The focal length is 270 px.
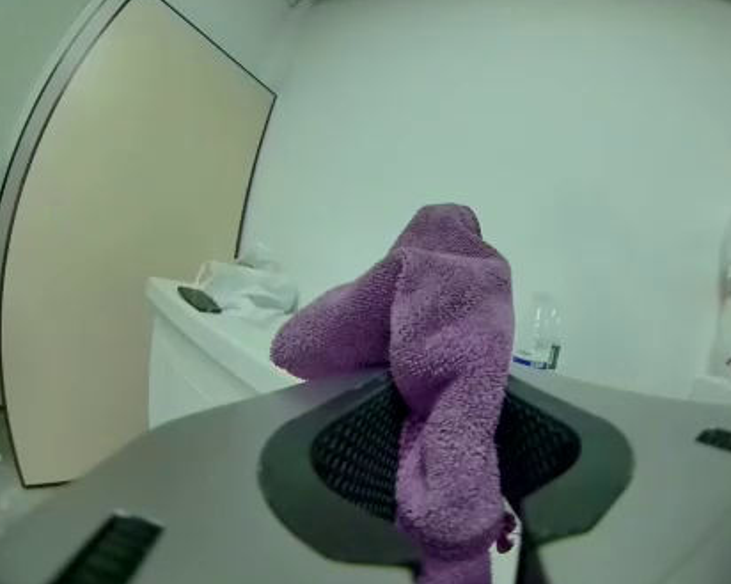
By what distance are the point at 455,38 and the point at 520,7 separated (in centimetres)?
37.2

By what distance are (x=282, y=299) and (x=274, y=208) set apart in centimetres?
53.7

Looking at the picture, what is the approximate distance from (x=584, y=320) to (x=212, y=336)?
2.873 ft

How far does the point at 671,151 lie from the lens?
41.0 centimetres

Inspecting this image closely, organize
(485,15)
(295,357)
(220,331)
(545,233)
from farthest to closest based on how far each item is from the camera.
(485,15) → (545,233) → (220,331) → (295,357)

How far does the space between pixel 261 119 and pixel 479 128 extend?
3.822 ft

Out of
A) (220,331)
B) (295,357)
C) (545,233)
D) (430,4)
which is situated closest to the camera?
(295,357)

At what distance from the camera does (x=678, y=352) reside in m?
0.435

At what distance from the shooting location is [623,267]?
1.729 feet

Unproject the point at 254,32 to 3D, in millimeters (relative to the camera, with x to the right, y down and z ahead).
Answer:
(-863, -1605, 1276)

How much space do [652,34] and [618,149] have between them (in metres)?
0.703

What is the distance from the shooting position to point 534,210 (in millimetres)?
662

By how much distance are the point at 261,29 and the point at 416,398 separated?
7.421ft

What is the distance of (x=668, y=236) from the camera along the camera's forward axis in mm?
448

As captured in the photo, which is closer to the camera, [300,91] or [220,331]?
[220,331]

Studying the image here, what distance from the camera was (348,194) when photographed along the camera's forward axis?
39.43 inches

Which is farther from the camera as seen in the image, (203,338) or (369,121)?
(369,121)

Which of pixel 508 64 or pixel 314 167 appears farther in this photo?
pixel 314 167

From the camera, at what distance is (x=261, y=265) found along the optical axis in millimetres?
873

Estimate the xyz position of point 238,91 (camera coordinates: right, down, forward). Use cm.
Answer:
(-70.8, -95.4, 112.3)

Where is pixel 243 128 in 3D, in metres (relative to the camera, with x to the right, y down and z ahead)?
(-0.661, -0.780, 1.206)

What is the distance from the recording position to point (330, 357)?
3.70 inches

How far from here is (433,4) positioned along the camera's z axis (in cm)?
85.6
